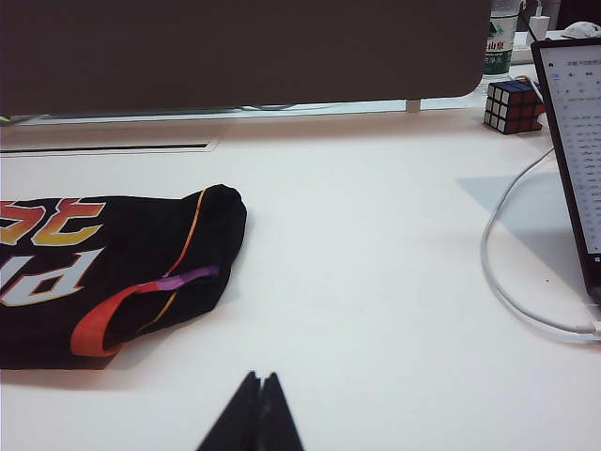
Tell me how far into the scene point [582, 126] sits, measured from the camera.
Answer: Point [582, 126] sits about 33.0 cm away.
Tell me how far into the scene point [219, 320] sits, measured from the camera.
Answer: Point [219, 320] sits about 31.9 cm away.
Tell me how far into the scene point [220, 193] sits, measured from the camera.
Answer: Point [220, 193] sits about 43.7 cm away.
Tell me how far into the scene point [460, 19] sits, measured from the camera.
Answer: Point [460, 19] sits about 61.9 cm away.
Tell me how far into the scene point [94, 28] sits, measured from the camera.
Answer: Point [94, 28] sits about 66.8 cm away.
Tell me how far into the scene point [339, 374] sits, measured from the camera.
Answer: Point [339, 374] sits about 27.1 cm away.
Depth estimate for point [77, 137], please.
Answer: Approximately 70.5 cm.
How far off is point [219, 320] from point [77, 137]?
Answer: Somewhere around 54.0 cm.
